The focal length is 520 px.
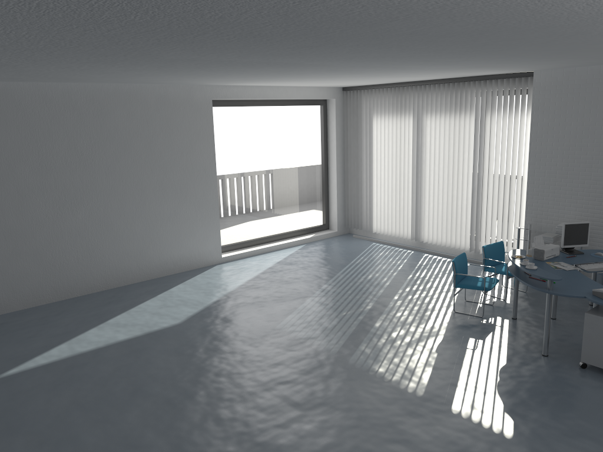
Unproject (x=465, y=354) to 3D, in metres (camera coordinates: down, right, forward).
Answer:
(1.42, 1.82, 5.79)

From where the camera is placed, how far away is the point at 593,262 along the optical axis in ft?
21.4

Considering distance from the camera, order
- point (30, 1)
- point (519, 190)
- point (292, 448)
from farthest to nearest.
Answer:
point (519, 190)
point (292, 448)
point (30, 1)

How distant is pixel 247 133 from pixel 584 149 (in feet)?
18.9

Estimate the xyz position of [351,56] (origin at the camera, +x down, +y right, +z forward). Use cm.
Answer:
(-168, 49, 517)

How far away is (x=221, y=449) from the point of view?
167 inches

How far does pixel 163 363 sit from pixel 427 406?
2857mm

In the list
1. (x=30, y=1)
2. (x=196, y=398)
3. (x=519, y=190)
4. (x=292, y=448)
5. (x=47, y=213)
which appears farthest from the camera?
(x=519, y=190)

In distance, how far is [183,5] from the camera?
2.62m

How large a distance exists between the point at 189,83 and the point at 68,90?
1.86 m

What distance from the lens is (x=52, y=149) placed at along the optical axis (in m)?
7.55

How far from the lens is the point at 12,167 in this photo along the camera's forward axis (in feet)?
23.8

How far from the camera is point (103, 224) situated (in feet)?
26.8

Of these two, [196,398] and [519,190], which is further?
[519,190]

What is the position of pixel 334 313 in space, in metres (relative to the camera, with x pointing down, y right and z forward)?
(1.19, 0.45, 7.06)

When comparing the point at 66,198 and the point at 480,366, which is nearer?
the point at 480,366

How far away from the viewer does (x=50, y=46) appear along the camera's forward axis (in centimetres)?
389

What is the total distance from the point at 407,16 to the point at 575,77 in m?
5.57

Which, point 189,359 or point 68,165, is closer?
point 189,359

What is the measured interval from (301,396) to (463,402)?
1.51 meters

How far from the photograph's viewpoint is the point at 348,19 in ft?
10.4

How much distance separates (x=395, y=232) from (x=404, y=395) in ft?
19.3

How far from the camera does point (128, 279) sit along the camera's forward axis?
8567 millimetres
